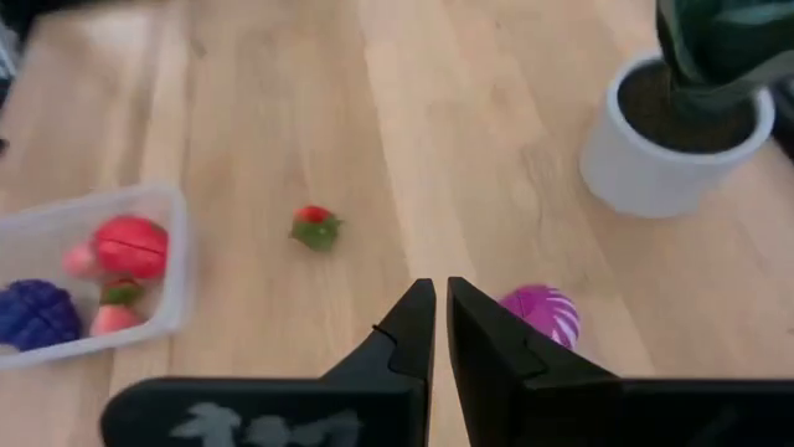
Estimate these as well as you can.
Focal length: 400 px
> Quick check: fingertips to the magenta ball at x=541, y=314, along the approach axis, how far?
Around 10.2 cm forward.
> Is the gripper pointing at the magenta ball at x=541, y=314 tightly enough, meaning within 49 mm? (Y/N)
N.
